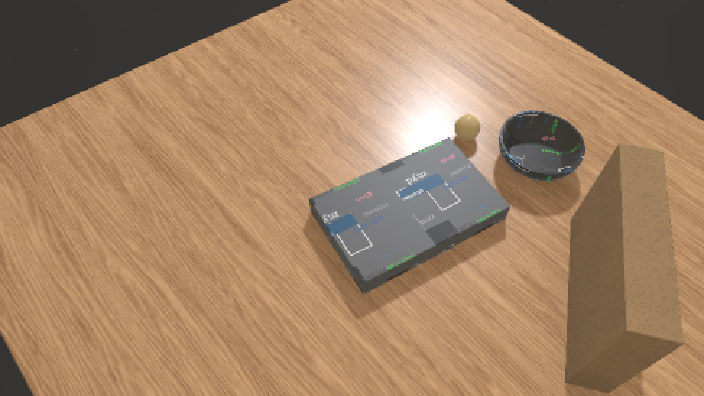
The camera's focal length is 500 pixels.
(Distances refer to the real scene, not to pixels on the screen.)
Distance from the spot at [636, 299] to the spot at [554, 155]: 35.0 cm
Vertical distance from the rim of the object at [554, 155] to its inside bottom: 3.5 cm
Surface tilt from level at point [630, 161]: 0°
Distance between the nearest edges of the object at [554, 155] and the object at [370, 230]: 4.7 cm
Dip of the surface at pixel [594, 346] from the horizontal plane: 90°
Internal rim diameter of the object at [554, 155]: 11.9 cm
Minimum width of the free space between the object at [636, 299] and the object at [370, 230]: 9.1 cm
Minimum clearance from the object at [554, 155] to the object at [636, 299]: 5.3 cm
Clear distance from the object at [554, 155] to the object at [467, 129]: 3.1 cm
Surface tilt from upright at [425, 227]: 90°
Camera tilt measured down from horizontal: 54°
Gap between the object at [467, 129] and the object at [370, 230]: 2.6 cm
